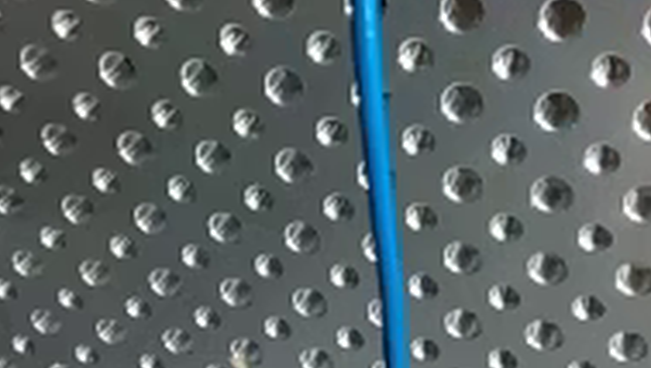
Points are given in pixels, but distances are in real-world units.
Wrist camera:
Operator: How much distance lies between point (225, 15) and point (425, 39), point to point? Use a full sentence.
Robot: The direct distance between point (225, 15) and point (425, 39) works out to 4.4cm.
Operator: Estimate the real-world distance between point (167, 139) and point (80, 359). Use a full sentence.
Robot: Between point (167, 139) and point (80, 359), the distance is 8.7cm.
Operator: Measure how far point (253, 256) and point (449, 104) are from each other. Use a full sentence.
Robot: The distance of point (253, 256) from point (449, 104) is about 6.9cm.
